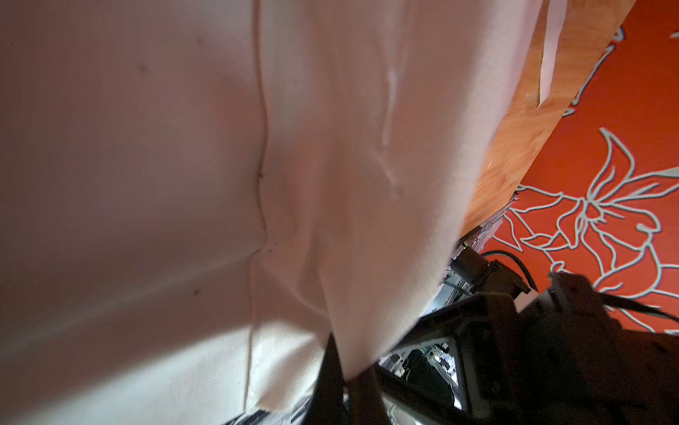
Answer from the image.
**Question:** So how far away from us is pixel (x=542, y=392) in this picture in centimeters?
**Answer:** 9.8 cm.

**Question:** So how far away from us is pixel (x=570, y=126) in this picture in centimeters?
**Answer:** 56.5 cm.

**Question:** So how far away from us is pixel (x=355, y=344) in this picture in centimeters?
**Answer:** 8.2 cm.

